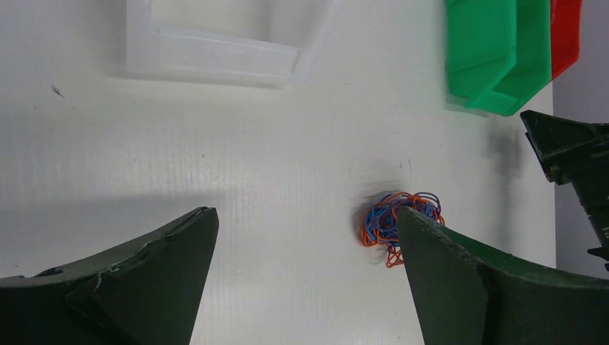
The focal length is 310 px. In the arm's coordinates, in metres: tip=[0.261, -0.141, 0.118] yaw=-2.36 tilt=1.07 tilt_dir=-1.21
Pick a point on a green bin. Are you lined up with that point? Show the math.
Green bin: pixel (500, 43)
Spot straight below the gripper: (226, 206)
Offset right in the image ≈ 0.291 m
Offset up in the image ≈ 0.179 m
Image right, in the arm's axes = (cos(yaw), sin(yaw)) = (cos(-2.36), sin(-2.36)) = (-0.710, -0.704)
Image up, in the arm's axes = (-sin(yaw), cos(yaw)) = (0.704, -0.710)
Move = offset right × image right + offset up × image up = 0.291 × (-0.710, -0.704) + 0.179 × (0.704, -0.710) = (-0.081, -0.332) m
New position = tip + move = (0.261, -0.141) + (-0.081, -0.332) = (0.180, -0.473) m
Distance to move = √((-0.081)² + (-0.332)²) = 0.342 m
Lined up (within 0.02 m)? 0.342 ≥ 0.02, so no
